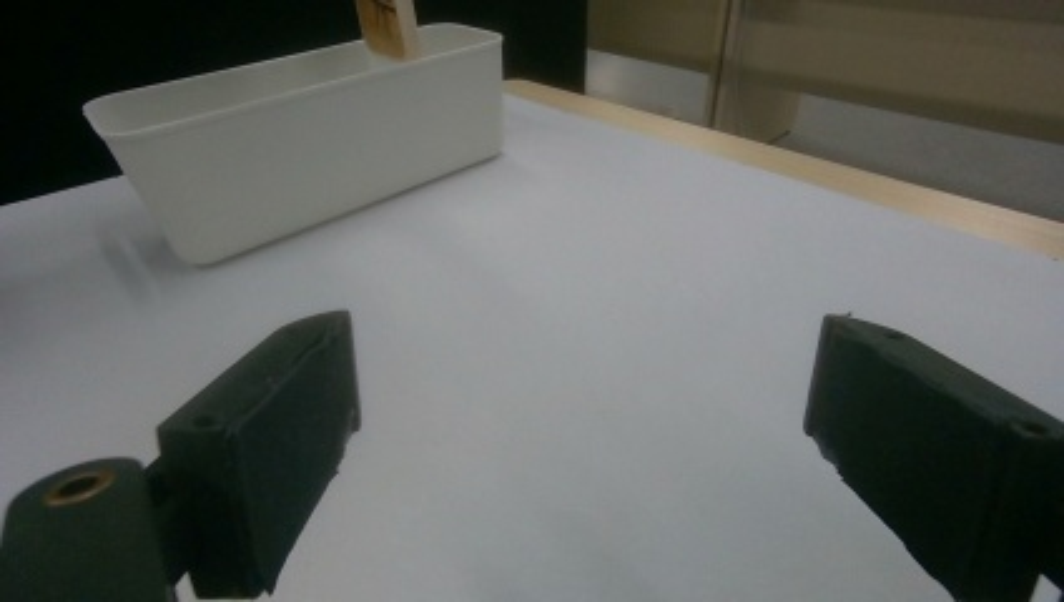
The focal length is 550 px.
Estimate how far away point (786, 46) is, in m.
1.542
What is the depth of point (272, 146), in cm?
34.5
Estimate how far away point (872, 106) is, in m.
1.480
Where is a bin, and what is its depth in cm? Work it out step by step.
Pixel: (312, 124)
Edges: (136, 188), (500, 52)
Apparent span = sqrt((500 - 136)**2 + (188 - 52)**2) = 389 px
Physical span ~ 26.2 cm
Distance from the camera = focal length * physical span / apparent span = 550 * 26.2 / 389 = 37.0 cm
